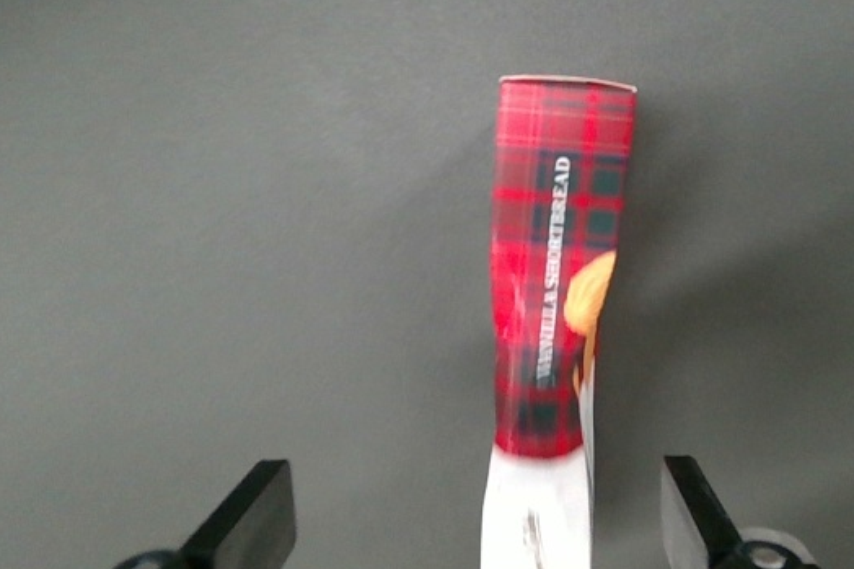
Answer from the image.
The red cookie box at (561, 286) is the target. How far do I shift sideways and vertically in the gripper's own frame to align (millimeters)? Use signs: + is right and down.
25, -39
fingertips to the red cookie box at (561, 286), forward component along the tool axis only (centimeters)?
4
